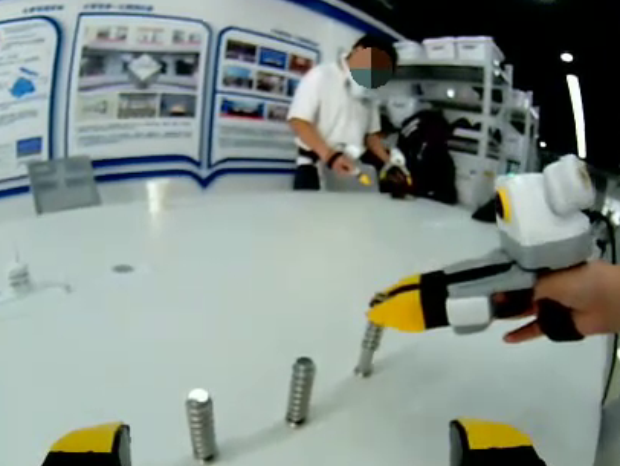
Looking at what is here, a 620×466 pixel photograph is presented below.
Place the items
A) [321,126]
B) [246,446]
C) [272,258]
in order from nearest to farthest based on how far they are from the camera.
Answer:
[246,446] < [272,258] < [321,126]

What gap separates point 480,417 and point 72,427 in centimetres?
33.4

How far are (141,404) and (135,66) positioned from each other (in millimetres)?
2186

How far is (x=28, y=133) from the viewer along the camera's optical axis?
1344 mm

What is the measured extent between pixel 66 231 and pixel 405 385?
0.747 meters

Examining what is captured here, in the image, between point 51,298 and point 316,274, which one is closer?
point 51,298

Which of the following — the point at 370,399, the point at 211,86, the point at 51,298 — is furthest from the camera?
the point at 211,86

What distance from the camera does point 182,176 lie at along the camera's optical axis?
2180 millimetres

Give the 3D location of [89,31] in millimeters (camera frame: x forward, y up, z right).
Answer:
(1398, 1344, -1326)

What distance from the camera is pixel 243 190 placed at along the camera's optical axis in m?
2.566

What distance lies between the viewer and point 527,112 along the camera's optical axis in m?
2.686

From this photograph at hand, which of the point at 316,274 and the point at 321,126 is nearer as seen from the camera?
the point at 316,274

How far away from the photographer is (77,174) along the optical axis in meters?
1.485

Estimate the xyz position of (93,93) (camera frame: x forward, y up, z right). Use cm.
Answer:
(157.4, 92.9, -131.4)

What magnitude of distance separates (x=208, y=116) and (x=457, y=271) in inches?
89.63

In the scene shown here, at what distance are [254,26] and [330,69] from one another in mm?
1163

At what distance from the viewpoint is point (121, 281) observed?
39.6cm

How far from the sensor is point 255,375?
0.260 metres

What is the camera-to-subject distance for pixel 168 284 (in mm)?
407

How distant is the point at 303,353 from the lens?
30.0 cm

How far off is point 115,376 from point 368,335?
0.225m

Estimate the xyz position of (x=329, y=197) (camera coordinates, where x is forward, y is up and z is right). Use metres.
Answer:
(1.318, 0.144, 0.078)

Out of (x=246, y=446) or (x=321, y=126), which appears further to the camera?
(x=321, y=126)
